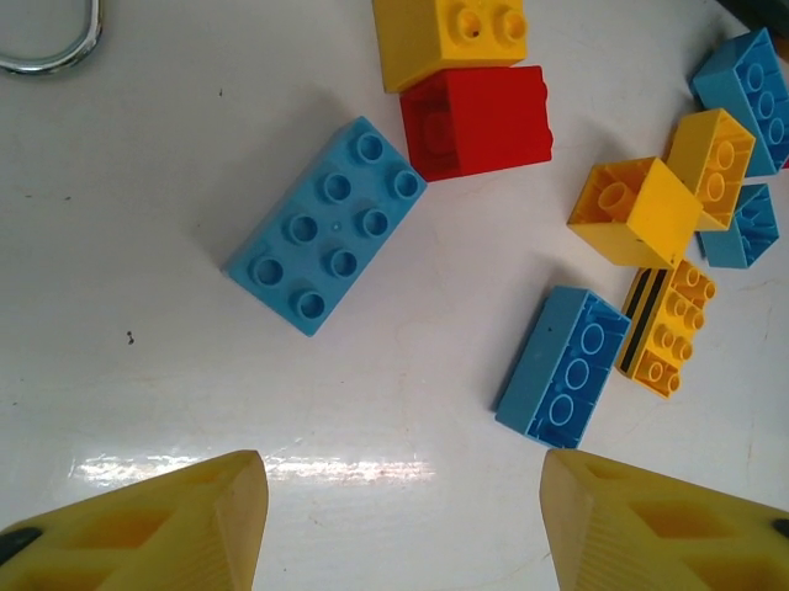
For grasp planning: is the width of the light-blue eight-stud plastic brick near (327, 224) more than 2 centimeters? Yes
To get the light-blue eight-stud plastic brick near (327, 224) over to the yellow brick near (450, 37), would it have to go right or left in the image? Right
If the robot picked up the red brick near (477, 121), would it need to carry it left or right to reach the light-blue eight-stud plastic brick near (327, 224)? Left
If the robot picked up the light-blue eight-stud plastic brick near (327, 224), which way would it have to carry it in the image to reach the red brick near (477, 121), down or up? Up
